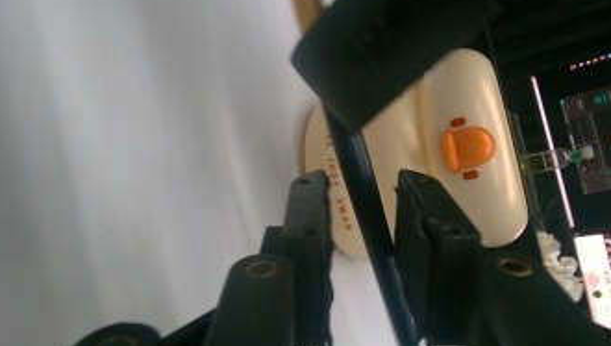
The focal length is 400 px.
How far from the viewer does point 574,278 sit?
1.24 metres

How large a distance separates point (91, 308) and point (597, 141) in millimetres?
1800

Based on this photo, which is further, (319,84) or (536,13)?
(536,13)

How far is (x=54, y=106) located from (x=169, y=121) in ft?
0.12

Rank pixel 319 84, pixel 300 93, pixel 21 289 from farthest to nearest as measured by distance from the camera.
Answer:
pixel 300 93, pixel 21 289, pixel 319 84

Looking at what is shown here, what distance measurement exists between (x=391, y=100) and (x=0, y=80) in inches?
3.68

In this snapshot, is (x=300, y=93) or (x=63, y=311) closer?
(x=63, y=311)

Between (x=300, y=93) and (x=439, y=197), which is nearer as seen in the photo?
(x=439, y=197)

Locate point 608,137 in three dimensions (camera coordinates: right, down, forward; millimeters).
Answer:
(1145, -134, 1453)

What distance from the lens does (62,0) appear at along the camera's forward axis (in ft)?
0.39

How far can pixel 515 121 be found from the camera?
1.51 m

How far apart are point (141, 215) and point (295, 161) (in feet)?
0.32

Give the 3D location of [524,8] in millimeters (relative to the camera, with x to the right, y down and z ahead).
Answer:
(1048, -787, 1865)

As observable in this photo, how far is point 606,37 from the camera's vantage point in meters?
1.70

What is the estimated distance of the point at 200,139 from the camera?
0.507 ft

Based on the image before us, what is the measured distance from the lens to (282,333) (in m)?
0.05

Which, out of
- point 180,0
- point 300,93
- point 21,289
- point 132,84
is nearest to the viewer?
point 21,289

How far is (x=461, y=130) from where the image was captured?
0.16 meters

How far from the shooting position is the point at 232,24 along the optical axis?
18.8 centimetres

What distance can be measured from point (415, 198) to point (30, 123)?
96 millimetres

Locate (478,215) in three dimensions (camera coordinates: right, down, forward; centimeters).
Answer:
(7.7, 1.9, 17.4)

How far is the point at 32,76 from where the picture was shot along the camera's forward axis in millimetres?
107

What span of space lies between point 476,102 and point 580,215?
5.462 ft
